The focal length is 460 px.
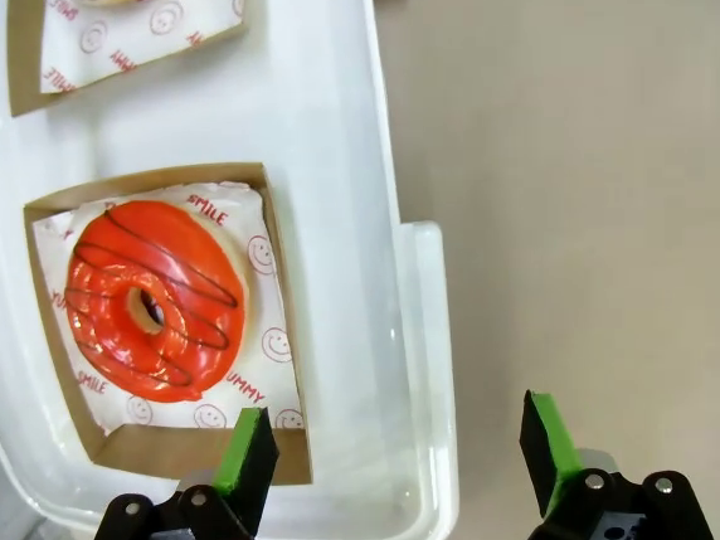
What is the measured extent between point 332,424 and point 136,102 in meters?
0.186

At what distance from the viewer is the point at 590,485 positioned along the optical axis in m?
0.084

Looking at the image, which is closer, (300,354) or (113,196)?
(113,196)

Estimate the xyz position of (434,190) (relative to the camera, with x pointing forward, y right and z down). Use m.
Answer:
(0.193, 0.032, -0.034)

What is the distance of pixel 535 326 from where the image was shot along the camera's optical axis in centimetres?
20.2

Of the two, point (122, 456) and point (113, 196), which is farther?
point (122, 456)

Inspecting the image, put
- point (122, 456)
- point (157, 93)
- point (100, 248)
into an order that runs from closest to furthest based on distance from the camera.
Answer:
1. point (100, 248)
2. point (157, 93)
3. point (122, 456)

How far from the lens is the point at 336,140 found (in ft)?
0.616

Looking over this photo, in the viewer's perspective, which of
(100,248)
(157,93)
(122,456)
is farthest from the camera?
(122,456)

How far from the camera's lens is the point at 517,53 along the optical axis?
0.176m

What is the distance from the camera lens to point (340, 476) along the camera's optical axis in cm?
22.4

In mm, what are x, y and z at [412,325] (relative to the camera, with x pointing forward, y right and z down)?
(181, 21, 22)

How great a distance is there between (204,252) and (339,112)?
0.263 ft

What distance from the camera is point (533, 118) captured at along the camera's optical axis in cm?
18.2

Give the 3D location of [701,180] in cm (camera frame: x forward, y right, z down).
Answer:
(17.8, 16.9, -4.5)

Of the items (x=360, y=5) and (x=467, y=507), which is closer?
(x=360, y=5)

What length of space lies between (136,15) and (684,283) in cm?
30.2

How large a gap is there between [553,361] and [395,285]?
8.7 centimetres

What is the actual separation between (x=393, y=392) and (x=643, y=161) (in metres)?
0.162

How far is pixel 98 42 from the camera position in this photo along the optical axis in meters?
0.184

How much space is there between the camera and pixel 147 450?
0.216 m

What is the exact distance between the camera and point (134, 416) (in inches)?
8.94

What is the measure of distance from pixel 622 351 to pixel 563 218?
7.6cm
